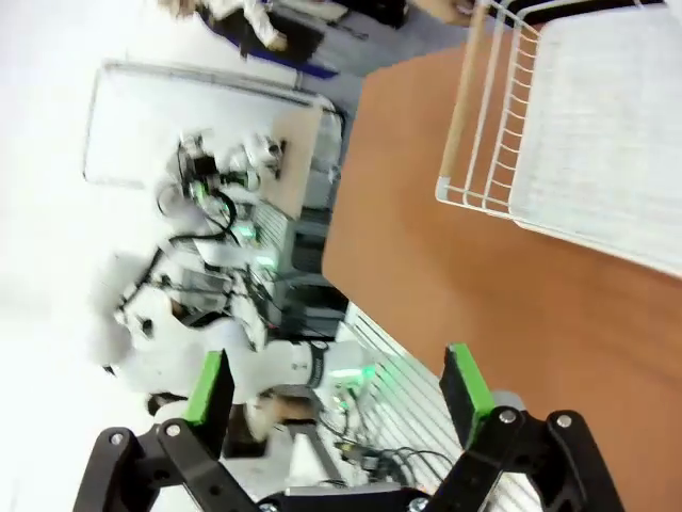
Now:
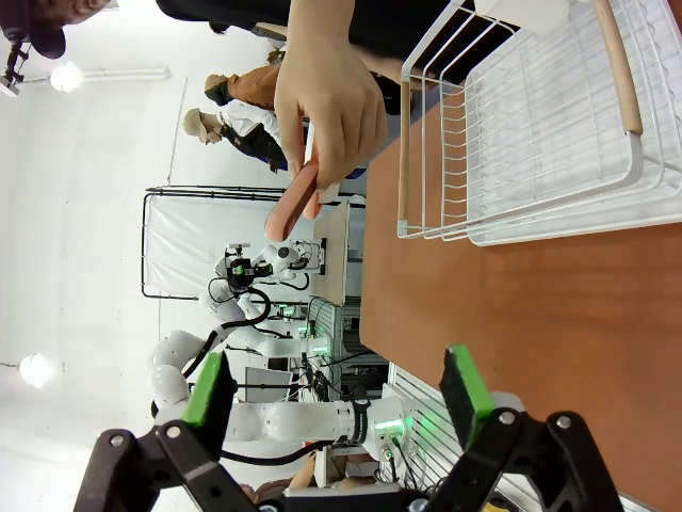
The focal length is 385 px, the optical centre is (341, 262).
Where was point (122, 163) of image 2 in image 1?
[81, 35]
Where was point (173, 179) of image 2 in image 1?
[131, 53]
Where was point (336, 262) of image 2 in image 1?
[295, 170]
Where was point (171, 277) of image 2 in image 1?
[115, 162]
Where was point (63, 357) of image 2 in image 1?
out of view
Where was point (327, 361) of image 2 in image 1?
[273, 276]
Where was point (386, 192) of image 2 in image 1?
[387, 116]
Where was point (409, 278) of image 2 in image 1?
[404, 226]
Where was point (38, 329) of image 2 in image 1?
out of view
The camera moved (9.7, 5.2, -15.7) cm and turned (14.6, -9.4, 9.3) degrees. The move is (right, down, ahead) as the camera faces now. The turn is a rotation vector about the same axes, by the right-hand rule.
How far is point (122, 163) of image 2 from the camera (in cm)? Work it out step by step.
In image 1: (81, 35)
Lens distortion: too large to triangulate
Depth by eye ≈ 459.1 cm
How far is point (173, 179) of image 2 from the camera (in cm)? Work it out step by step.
In image 1: (131, 53)
Lens distortion: too large to triangulate
Depth by eye ≈ 479.9 cm
